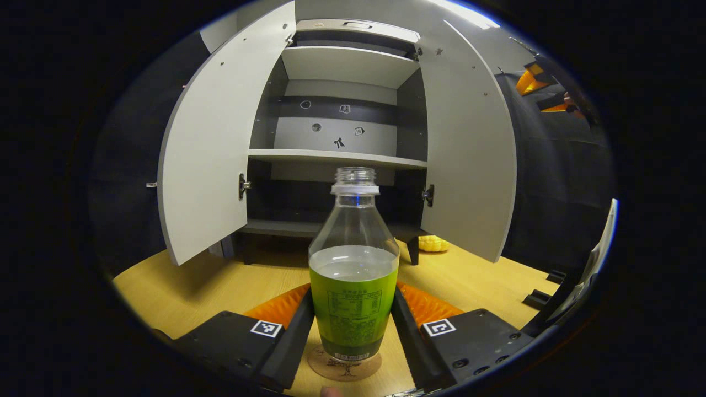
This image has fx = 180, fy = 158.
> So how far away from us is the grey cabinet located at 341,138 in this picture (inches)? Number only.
25.4
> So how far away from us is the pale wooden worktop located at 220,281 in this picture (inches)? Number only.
10.8
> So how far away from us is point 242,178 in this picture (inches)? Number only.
12.9
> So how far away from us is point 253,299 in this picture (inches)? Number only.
10.0
